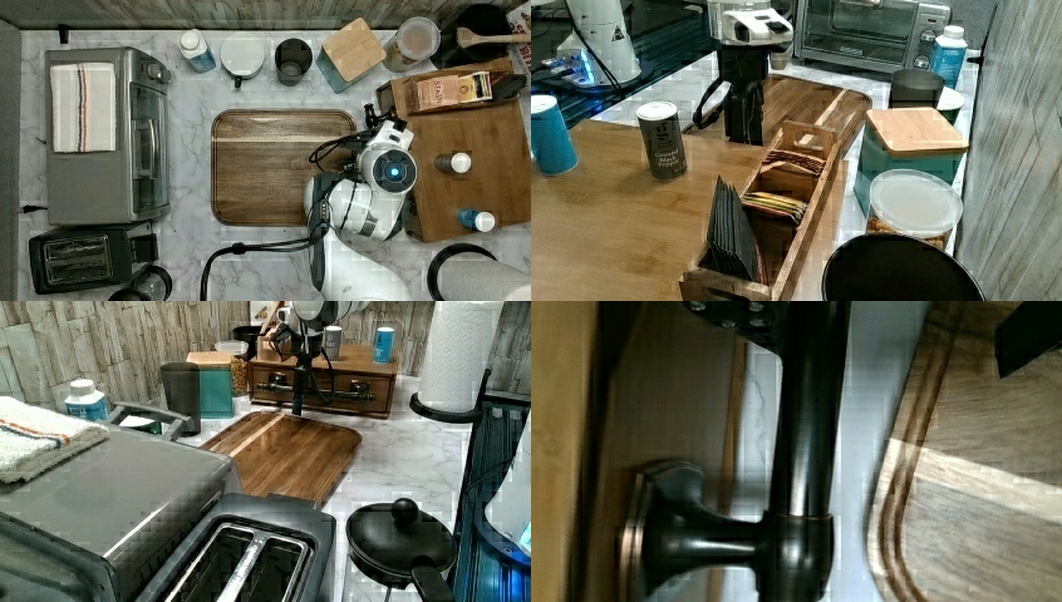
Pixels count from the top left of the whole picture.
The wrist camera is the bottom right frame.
For the spot at (576,555) versus the black bar handle @ (807,424), closer to the camera is the spot at (576,555).
The depth of the spot at (821,305) is 5.4 inches.
The range from the camera to the spot at (708,562) is 5.5 inches.
